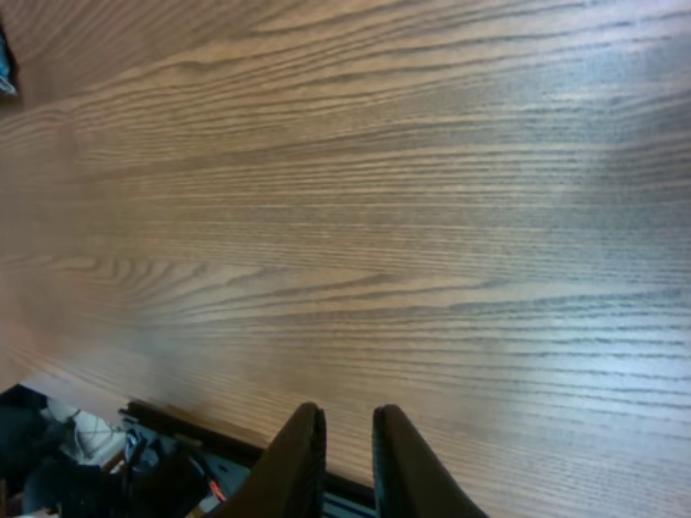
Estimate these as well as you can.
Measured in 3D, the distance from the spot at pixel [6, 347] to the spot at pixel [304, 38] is 838 millimetres.
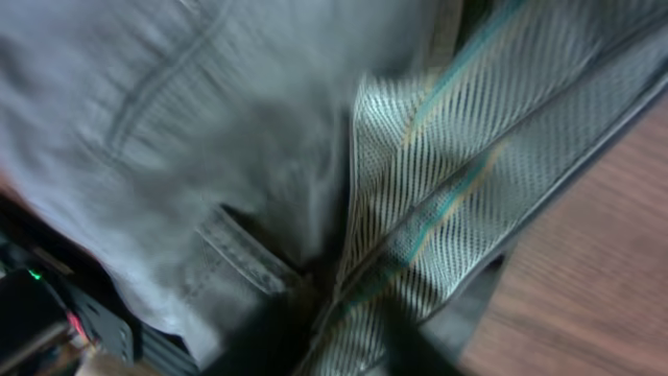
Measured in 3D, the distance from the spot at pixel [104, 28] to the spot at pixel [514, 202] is 155 millimetres.
